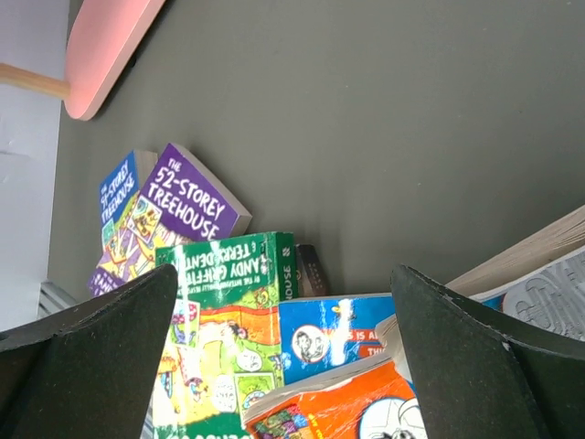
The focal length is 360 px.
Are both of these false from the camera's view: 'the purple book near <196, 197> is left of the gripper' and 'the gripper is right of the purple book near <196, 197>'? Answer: no
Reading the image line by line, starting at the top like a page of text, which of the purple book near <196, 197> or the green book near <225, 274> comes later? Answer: the green book
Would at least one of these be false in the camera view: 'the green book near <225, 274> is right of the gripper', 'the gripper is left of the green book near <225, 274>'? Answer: yes
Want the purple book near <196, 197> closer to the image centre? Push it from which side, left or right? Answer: left
